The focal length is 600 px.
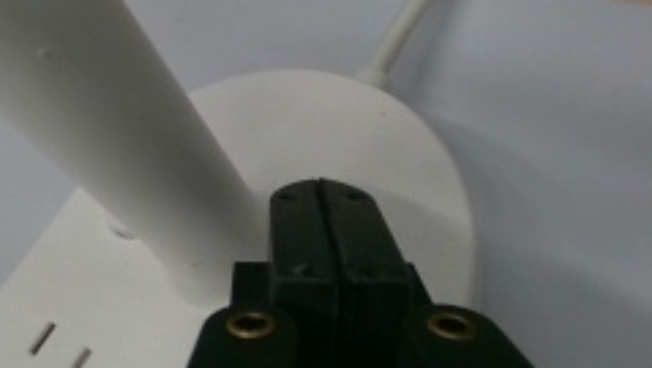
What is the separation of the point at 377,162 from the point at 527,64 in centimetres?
6.6

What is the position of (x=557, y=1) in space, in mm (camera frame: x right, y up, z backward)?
(65, 52, -177)

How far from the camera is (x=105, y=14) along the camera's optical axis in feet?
0.23

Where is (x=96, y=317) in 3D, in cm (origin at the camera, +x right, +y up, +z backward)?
(-5.0, -2.9, -12.4)

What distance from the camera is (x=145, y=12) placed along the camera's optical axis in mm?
225

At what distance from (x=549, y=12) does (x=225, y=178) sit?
0.12m

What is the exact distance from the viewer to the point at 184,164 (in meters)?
0.09

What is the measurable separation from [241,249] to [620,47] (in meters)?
0.12

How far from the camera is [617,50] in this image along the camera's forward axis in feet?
0.54

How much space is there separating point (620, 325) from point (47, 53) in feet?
0.39

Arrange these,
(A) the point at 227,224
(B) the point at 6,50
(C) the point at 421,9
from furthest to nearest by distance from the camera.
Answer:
(C) the point at 421,9 → (A) the point at 227,224 → (B) the point at 6,50

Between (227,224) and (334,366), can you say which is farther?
(227,224)

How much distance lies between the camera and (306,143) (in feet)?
0.44

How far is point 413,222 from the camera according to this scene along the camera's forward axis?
4.68 inches

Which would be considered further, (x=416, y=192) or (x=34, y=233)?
(x=34, y=233)

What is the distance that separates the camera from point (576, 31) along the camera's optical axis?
170 mm

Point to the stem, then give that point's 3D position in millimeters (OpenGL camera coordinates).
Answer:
(17, 9), at (-33, 19, -60)

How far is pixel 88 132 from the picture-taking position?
0.08 meters
